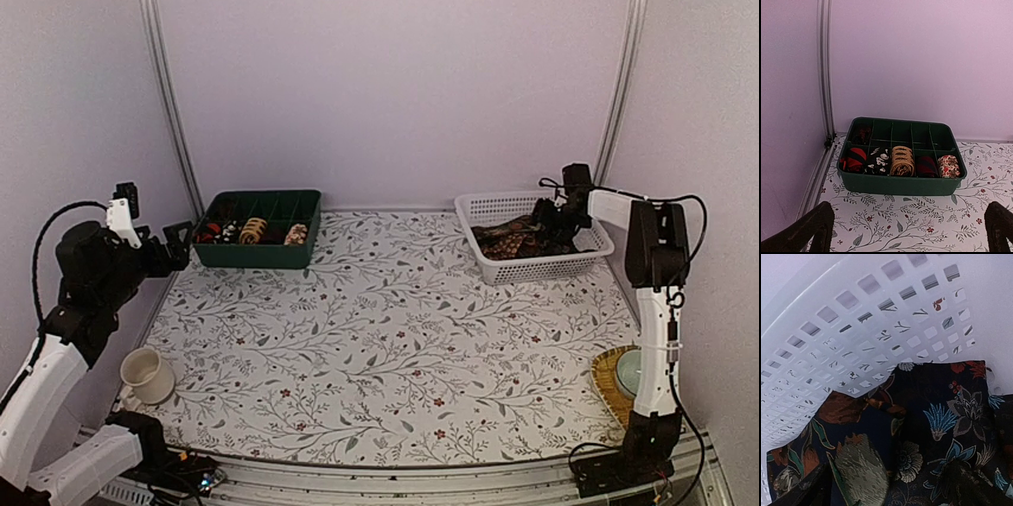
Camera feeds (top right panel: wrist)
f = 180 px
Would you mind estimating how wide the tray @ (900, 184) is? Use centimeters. 30.6 cm
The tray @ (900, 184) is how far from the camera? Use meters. 0.389 m
